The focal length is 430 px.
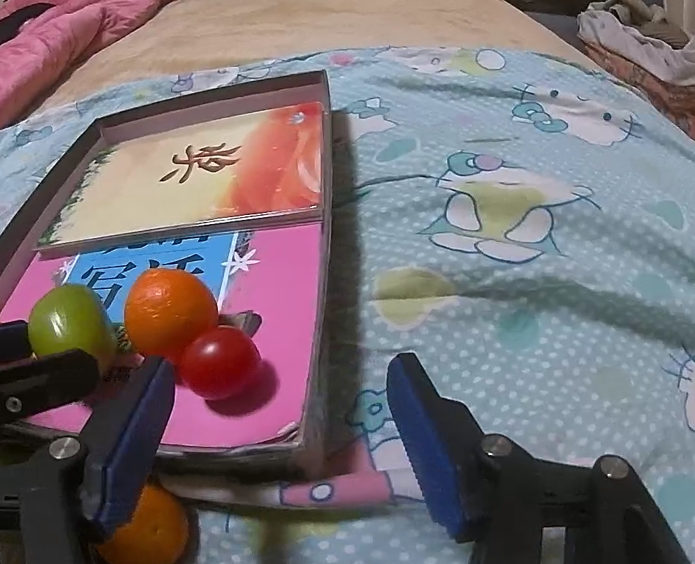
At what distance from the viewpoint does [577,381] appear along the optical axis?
16.0 cm

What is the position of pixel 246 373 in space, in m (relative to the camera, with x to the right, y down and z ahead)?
(-0.036, 0.034, 0.152)

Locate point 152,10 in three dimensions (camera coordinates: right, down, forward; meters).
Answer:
(-0.515, -0.751, 0.917)

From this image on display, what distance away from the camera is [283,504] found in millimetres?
125

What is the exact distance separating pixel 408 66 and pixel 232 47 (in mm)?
287

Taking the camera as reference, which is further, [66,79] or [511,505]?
[66,79]

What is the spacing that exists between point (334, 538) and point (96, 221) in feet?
0.793

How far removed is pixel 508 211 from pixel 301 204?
0.111 metres

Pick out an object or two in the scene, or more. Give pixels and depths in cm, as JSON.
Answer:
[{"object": "tomato", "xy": [218, 361], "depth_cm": 14.8}]

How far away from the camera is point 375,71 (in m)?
0.367

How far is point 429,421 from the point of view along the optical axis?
0.294ft

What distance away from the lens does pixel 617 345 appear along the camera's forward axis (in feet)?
0.551

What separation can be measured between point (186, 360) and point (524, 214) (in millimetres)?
170

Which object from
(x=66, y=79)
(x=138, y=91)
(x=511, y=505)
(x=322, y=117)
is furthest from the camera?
(x=66, y=79)

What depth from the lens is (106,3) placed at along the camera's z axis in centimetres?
84.0

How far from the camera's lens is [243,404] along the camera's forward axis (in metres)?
0.161

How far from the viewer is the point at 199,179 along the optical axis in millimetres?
263

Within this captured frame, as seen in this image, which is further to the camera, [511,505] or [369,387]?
[369,387]
